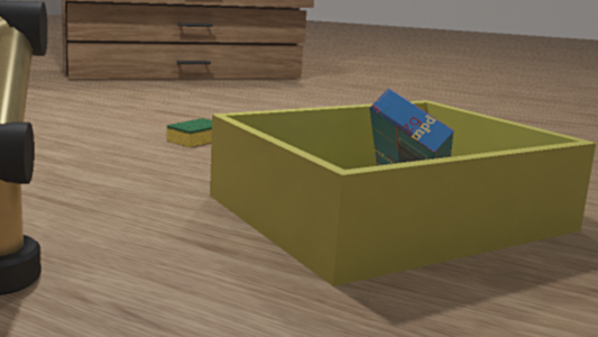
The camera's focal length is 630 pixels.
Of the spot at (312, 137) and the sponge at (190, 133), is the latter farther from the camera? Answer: Yes.
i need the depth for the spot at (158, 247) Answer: 71.4 cm.
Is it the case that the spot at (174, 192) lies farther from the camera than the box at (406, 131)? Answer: Yes.
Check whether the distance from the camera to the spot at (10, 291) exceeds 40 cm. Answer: Yes.
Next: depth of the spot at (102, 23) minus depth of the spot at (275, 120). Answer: 83.5 cm.
